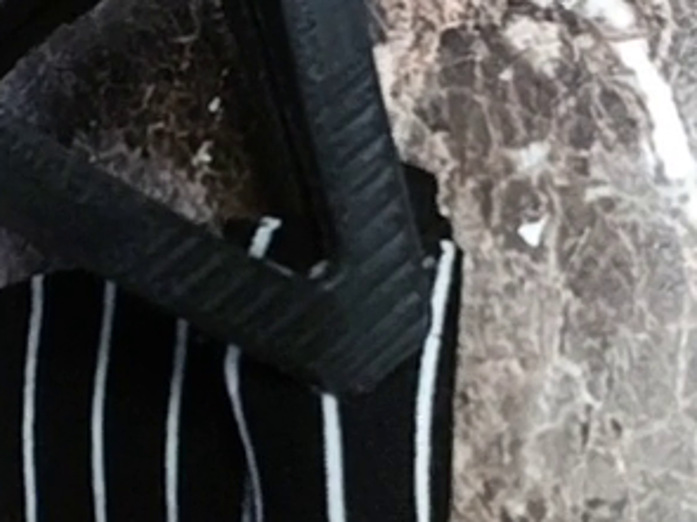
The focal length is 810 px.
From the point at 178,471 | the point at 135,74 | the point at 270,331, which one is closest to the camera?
the point at 270,331

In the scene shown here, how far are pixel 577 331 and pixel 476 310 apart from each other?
15 millimetres

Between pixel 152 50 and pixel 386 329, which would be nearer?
pixel 386 329

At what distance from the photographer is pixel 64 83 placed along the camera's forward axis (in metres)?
0.139

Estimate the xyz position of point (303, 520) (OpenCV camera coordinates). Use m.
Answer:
(-0.006, 0.032, 0.097)

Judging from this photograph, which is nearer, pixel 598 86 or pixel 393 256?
pixel 393 256

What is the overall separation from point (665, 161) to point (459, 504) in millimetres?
58

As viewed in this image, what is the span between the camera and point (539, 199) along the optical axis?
0.381ft

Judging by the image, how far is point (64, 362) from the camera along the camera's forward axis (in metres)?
0.121

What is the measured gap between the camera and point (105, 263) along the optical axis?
0.081 meters

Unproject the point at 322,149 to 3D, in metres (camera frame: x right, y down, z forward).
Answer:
(-0.003, -0.012, 0.087)

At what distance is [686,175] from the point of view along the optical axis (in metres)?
0.112

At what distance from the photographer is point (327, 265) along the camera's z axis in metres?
0.092

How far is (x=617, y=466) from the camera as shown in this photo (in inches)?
4.12

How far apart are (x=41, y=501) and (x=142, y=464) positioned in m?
0.019

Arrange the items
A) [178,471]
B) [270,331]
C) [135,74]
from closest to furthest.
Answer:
[270,331] → [178,471] → [135,74]

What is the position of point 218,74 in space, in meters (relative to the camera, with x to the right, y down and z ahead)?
(-0.022, -0.031, 0.132)

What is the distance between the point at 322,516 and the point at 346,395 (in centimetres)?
1.5

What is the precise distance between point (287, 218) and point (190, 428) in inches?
1.52

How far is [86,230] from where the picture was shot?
78 millimetres

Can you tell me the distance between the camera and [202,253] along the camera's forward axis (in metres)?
0.084

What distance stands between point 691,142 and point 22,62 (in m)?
0.118

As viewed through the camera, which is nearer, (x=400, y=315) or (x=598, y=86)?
(x=400, y=315)
